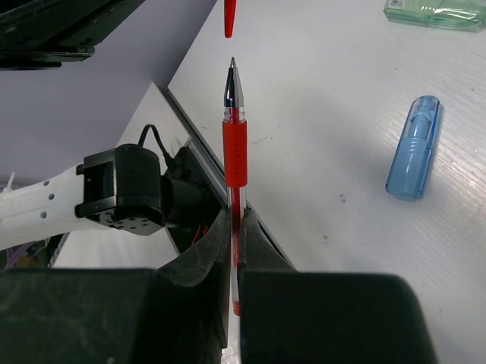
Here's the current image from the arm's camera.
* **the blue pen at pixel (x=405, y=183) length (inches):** 3
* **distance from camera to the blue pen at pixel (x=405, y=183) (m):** 0.23
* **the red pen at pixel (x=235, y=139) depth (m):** 0.13
